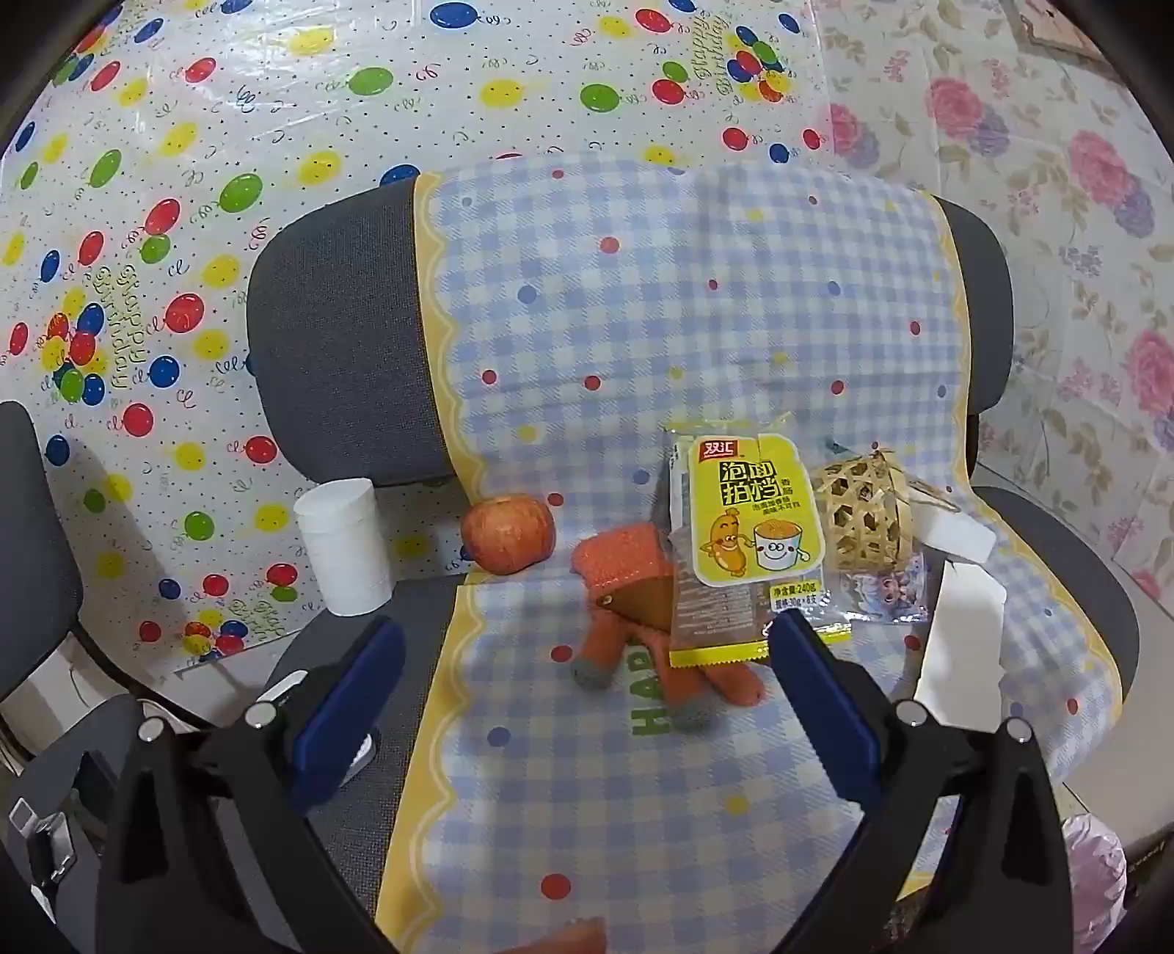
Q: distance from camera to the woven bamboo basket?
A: ~0.255 m
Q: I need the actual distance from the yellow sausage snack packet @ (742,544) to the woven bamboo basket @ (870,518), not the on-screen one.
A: ~0.093 m
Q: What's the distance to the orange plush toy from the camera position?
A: ~0.298 m
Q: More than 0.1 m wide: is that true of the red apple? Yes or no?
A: no
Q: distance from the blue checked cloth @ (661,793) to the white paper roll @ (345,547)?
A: ~0.295 m
